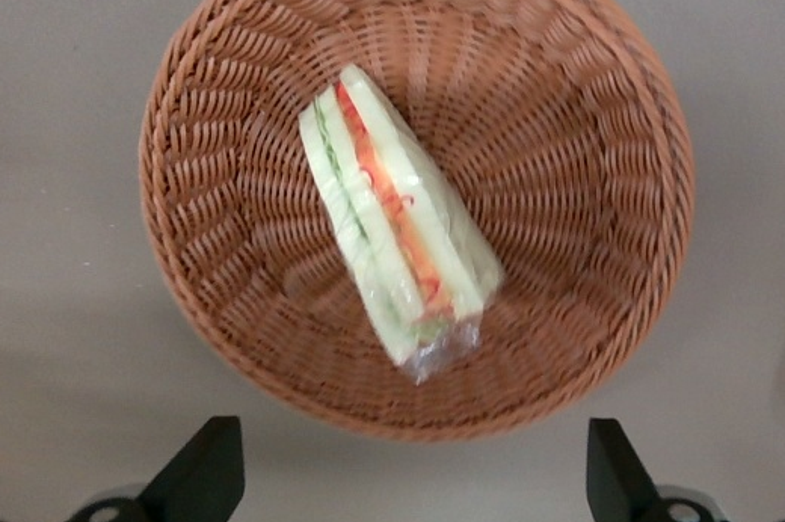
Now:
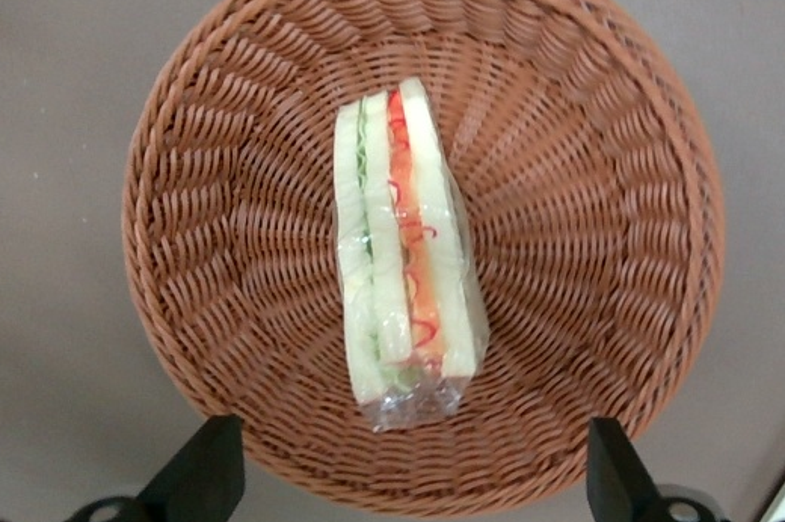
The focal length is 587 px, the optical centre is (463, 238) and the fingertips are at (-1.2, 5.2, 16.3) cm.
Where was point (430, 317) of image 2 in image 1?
[430, 274]
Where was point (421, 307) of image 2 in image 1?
[421, 267]
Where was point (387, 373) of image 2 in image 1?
[410, 332]
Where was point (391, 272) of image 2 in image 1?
[386, 247]
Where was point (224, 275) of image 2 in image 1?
[248, 264]
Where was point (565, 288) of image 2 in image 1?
[559, 195]
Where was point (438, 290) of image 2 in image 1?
[429, 249]
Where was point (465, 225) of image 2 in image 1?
[441, 182]
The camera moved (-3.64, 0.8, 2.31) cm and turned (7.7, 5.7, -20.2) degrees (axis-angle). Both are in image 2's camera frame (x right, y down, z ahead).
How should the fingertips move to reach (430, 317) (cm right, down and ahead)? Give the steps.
Match in image 1: (430, 274)
Lens distortion: small
Corrected for the turn = (430, 274) rotated by (-7.7, -5.7, 20.2) degrees = (346, 329)
Shift in x = 346 - 430 = -84 px
Pixels from centre = 346 - 463 = -117 px
Depth = (focal length * move right - pixels from centre * move ahead) / shift = (587 * (-3.64) - (-117) * 2.31) / (-84) = (-2136.68 - (-270.27)) / (-84) = -1866.41 / (-84) = 22.2 cm
Right of the camera = (x - centre x) * depth / focal length = (430 - 463) * 22.2 / 587 = -1.2 cm
Down from the camera = (y - centre y) * depth / focal length = (317 - 238) * 22.2 / 587 = 3.0 cm
Offset = (right, down, depth) - fingertips = (-1.2, 3.0, 22.2) - (-1.2, 5.2, 16.3) = (0.0, -2.2, 5.9) cm
Between the fingers? no
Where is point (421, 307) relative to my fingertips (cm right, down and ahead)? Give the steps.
Match in image 1: (421, 267)
Lens distortion: small
Corrected for the turn = (421, 267) rotated by (-7.7, -5.7, 20.2) degrees = (340, 319)
Shift in x = 340 - 421 = -81 px
Pixels from centre = 340 - 463 = -123 px
Depth = (focal length * move right - pixels from centre * move ahead) / shift = (587 * (-3.64) - (-123) * 2.31) / (-81) = (-2136.68 - (-284.13)) / (-81) = -1852.55 / (-81) = 22.9 cm
Right of the camera = (x - centre x) * depth / focal length = (421 - 463) * 22.9 / 587 = -1.6 cm
Down from the camera = (y - centre y) * depth / focal length = (307 - 238) * 22.9 / 587 = 2.7 cm
Offset = (right, down, depth) - fingertips = (-1.6, 2.7, 22.9) - (-1.2, 5.2, 16.3) = (-0.4, -2.5, 6.6) cm
Between the fingers? no
